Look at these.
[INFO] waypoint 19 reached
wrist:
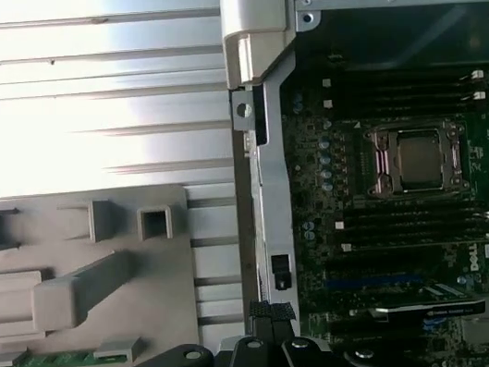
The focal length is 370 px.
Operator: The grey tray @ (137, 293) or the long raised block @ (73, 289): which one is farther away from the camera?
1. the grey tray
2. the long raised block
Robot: 1
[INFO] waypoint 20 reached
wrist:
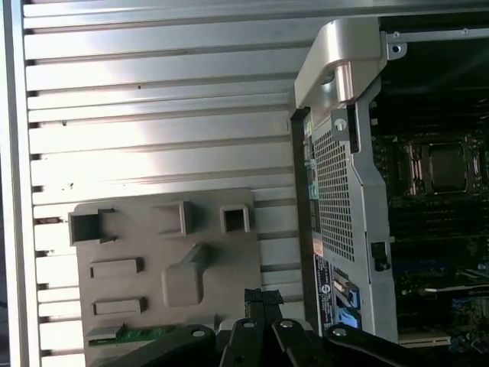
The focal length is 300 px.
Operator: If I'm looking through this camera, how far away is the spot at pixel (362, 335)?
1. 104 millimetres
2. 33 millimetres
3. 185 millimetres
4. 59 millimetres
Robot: 1
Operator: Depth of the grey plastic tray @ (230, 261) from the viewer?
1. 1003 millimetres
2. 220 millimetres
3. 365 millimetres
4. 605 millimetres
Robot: 3
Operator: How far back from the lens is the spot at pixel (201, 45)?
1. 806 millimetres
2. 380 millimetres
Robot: 2
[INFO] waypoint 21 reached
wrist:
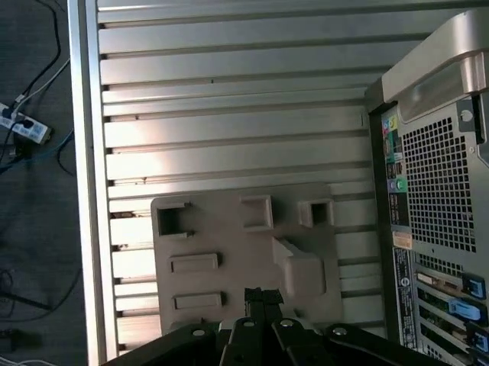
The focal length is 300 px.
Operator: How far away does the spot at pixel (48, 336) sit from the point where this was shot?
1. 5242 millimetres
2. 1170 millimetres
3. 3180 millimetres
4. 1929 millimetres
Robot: 2
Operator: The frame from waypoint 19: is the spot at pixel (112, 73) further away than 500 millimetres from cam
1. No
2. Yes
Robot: 1
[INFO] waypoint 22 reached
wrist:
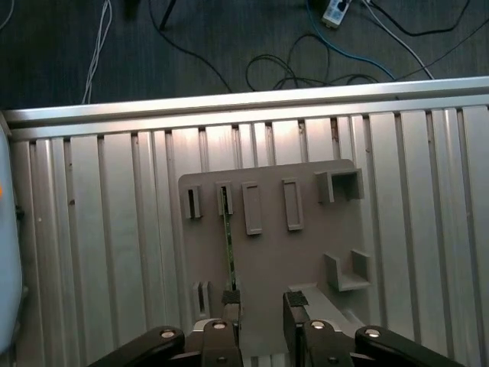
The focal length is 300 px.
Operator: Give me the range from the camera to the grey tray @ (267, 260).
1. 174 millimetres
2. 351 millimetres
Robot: 2
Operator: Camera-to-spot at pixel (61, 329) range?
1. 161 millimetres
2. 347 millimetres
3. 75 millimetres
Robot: 2
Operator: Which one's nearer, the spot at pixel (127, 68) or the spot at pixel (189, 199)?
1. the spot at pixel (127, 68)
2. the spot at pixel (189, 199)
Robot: 2
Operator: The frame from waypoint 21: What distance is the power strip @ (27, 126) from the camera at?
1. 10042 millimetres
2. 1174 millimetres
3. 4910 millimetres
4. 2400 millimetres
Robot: 2
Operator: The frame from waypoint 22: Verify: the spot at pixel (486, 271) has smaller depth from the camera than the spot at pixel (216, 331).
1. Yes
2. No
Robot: 2
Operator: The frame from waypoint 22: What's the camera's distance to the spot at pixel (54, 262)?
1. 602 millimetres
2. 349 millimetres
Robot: 2
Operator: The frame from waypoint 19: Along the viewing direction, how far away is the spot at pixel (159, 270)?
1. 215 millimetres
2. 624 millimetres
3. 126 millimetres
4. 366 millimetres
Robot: 4
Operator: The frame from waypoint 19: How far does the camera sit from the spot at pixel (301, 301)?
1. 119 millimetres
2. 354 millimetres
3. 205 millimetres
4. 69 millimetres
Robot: 2
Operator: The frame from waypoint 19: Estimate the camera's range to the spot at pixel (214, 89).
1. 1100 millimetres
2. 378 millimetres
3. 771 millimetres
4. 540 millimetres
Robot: 2
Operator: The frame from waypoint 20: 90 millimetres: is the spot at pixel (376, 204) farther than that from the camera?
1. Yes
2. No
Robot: 1
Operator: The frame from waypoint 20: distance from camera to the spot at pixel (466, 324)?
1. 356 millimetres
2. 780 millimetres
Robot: 1
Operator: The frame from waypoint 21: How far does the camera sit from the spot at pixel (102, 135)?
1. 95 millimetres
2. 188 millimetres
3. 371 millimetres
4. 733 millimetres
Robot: 3
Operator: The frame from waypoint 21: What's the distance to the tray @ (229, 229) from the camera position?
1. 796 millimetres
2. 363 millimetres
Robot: 2
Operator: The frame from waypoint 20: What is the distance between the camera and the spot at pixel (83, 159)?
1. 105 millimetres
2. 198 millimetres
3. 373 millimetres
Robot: 3
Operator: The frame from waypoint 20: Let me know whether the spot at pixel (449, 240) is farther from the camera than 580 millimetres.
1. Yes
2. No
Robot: 2
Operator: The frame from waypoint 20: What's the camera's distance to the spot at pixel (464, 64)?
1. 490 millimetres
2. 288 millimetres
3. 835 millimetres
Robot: 2
